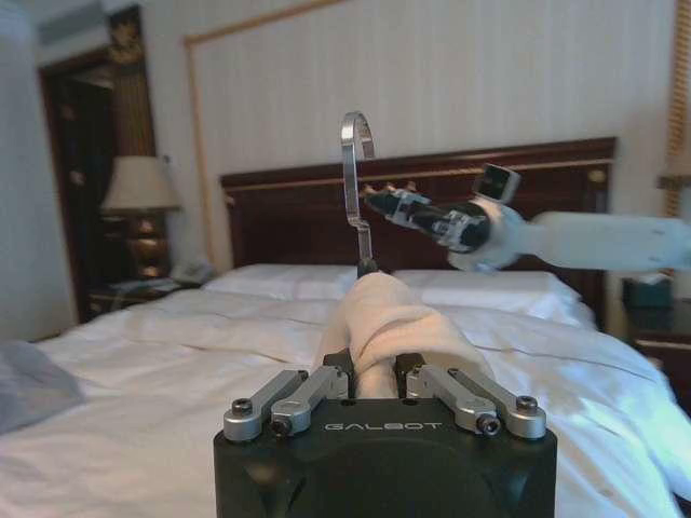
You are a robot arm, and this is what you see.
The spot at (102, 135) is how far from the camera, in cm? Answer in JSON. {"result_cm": 325.0}
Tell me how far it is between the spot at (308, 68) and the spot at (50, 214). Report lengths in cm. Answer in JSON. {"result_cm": 232.4}
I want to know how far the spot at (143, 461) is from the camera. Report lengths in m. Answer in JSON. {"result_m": 0.710}
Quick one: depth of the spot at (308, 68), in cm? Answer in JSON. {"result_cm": 212.6}
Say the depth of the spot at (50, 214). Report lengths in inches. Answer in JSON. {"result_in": 123.2}
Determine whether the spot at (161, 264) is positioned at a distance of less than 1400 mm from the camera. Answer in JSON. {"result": false}
